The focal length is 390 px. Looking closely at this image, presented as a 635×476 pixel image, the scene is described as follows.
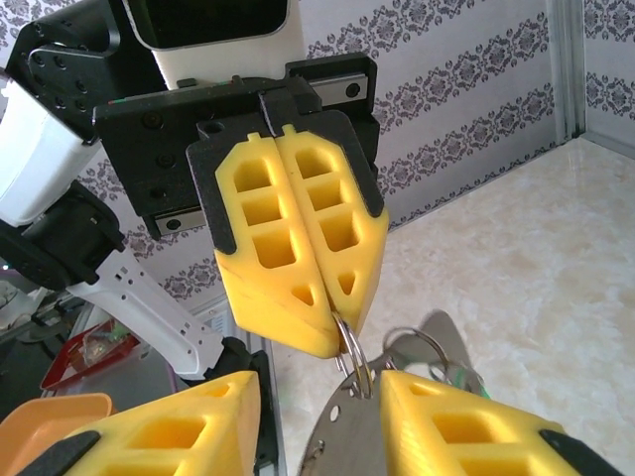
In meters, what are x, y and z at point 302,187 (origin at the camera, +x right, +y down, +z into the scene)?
(-0.005, -0.016, 0.114)

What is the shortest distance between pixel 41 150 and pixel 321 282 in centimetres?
26.7

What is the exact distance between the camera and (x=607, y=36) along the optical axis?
64.8cm

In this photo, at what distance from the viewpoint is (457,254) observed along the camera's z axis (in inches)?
26.53

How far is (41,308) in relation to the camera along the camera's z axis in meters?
1.255

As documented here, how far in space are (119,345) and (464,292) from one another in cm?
74.7

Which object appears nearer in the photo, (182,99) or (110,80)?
(182,99)

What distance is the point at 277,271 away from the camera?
0.103m

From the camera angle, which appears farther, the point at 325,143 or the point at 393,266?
the point at 393,266

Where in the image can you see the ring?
[349, 349]

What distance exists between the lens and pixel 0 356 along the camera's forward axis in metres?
1.404

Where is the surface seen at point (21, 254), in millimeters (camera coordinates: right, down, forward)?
(-281, 12, 366)

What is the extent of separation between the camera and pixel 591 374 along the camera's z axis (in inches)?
17.62

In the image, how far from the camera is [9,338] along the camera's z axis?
1296mm

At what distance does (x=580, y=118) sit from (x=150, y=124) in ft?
2.987

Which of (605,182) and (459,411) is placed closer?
(459,411)

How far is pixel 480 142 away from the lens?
80.6 cm

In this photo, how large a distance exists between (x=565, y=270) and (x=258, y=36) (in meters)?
0.588
